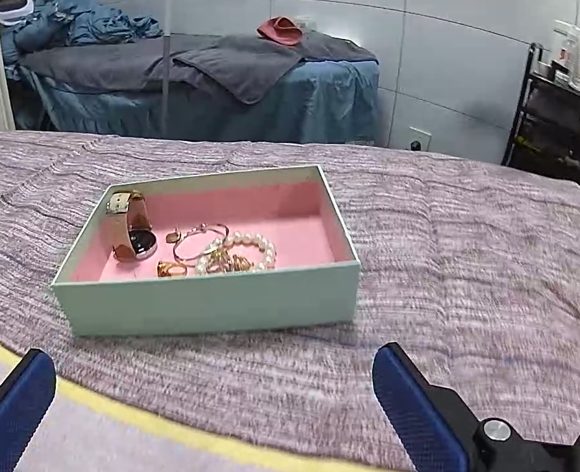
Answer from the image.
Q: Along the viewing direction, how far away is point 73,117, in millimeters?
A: It's about 1334 mm away.
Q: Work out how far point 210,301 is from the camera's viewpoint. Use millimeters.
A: It's roughly 238 mm from the lens.
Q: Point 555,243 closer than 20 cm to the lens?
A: no
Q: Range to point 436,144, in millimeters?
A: Around 1344 mm.
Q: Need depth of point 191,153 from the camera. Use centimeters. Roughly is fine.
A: About 51 cm from the camera.
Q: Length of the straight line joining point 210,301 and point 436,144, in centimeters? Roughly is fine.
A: Estimated: 130 cm.
